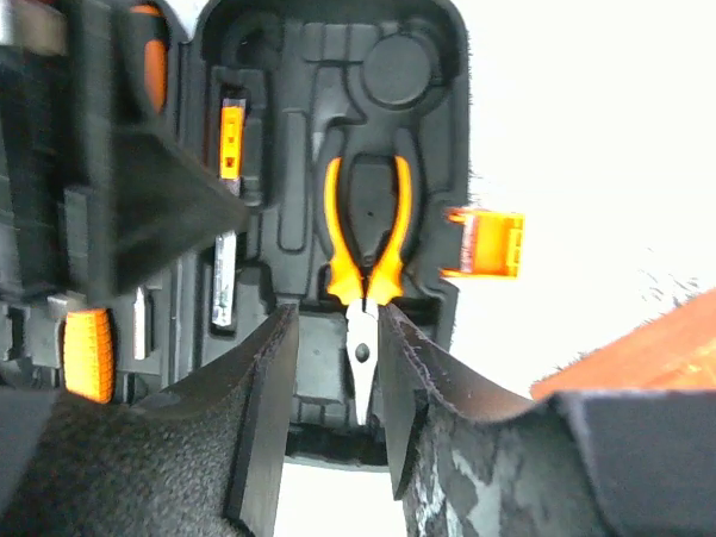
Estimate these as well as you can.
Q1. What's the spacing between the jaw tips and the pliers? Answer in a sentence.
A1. The pliers is located 4 inches from the end effector's fingertips.

